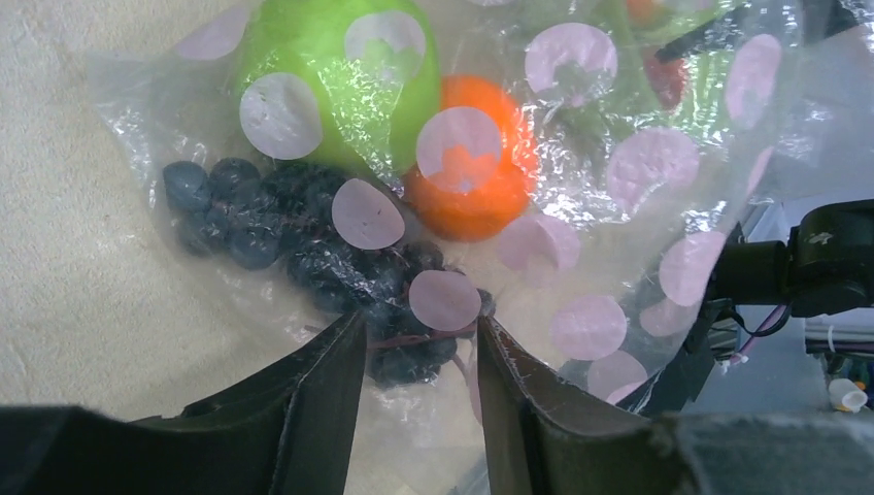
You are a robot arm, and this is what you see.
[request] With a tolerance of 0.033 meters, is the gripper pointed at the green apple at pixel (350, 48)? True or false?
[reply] False
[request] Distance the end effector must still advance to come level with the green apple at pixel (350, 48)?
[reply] Around 6.6 centimeters
